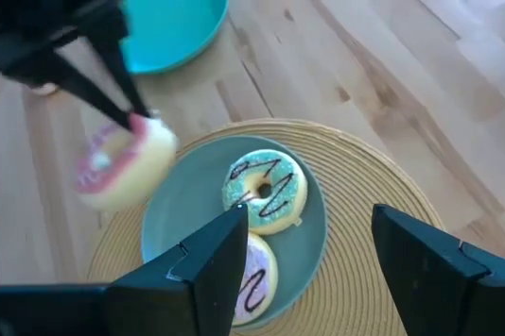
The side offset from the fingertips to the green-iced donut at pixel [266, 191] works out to 3.2 cm left.
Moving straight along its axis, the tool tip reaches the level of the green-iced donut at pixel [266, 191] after 18.2 cm.
